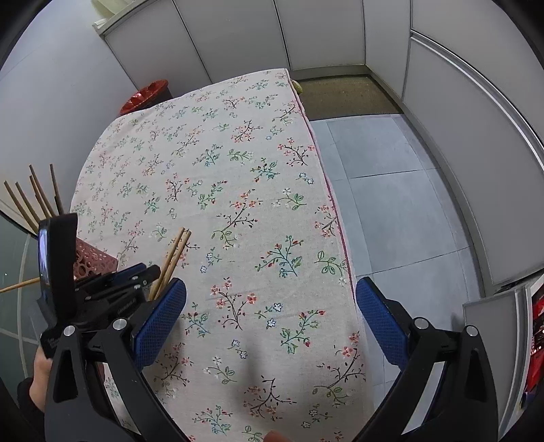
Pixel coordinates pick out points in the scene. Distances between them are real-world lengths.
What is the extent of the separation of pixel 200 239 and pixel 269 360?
171mm

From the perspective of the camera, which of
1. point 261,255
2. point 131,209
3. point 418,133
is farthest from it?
point 418,133

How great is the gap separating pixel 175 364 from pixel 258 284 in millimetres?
151

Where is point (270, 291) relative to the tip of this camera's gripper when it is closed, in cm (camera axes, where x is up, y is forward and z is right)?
(-3.6, 8.1, -0.2)

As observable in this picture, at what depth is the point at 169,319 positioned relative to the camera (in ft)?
0.286

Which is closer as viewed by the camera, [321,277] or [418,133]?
[321,277]

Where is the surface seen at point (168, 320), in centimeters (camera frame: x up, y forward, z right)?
(-4.9, 8.7, -5.1)

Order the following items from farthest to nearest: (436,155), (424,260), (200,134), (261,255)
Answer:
(436,155) > (424,260) > (200,134) > (261,255)

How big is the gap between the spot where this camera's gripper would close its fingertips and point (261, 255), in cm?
10.2

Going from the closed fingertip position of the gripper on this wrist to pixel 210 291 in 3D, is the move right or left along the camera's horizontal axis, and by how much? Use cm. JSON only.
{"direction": "left", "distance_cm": 7.2}

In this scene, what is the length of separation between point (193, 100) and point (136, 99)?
633 millimetres

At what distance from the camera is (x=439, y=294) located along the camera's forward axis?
40.6cm

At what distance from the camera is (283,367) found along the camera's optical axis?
0.171 meters

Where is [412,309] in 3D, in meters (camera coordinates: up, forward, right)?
(-0.224, 0.414, 0.361)

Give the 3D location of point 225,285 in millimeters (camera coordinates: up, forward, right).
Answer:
(-71, 224, -53)

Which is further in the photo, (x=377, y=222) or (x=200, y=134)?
(x=377, y=222)

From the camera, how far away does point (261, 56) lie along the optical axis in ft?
2.519

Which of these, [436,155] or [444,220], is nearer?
[444,220]

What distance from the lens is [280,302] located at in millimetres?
202

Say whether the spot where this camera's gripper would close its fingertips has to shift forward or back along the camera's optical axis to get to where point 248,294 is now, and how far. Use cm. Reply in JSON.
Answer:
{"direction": "forward", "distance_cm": 8.5}

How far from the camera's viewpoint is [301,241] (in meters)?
0.226

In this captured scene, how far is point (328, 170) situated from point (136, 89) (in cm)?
107.8

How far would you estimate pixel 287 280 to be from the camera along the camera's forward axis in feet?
0.694

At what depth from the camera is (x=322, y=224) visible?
228mm

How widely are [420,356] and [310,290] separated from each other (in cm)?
15.6

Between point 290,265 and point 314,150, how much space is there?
0.165m

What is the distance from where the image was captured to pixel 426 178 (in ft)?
1.806
